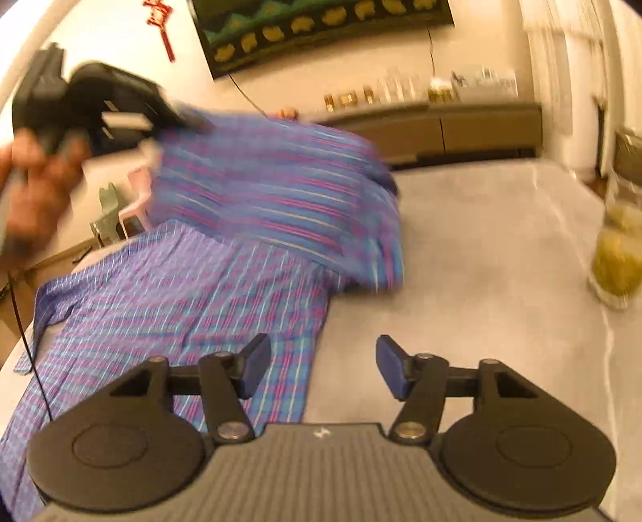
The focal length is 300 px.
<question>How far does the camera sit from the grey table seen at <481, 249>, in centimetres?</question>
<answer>28.8 centimetres</answer>
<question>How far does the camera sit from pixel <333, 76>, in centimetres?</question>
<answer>139.9 centimetres</answer>
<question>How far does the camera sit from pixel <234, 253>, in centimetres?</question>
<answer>40.4 centimetres</answer>
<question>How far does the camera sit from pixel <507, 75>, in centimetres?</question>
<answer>113.0 centimetres</answer>
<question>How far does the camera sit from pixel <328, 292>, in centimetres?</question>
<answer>30.0 centimetres</answer>
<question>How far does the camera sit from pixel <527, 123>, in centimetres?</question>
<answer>107.6 centimetres</answer>
